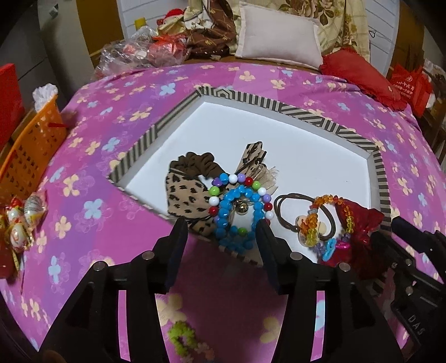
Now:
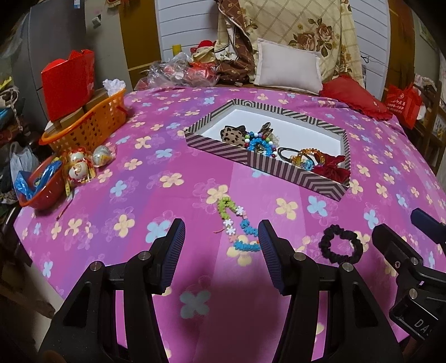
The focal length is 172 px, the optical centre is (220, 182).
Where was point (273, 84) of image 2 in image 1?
[261, 55]
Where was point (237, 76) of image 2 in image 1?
[213, 48]
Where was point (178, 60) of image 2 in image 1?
[139, 36]
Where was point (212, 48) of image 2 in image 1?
[182, 16]
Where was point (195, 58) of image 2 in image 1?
[161, 30]
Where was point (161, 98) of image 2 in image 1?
[111, 92]
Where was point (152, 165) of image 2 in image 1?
[80, 234]
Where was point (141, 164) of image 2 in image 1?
[70, 229]
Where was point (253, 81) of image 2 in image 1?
[234, 52]
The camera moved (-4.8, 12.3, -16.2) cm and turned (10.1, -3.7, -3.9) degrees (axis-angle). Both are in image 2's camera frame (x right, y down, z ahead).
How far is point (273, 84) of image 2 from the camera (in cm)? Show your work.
In image 1: (261, 55)
Lens distortion: too large to triangulate
Depth ≈ 79.8 cm
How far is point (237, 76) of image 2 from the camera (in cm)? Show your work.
In image 1: (213, 48)
Lens distortion: too large to triangulate
Depth ≈ 79.5 cm
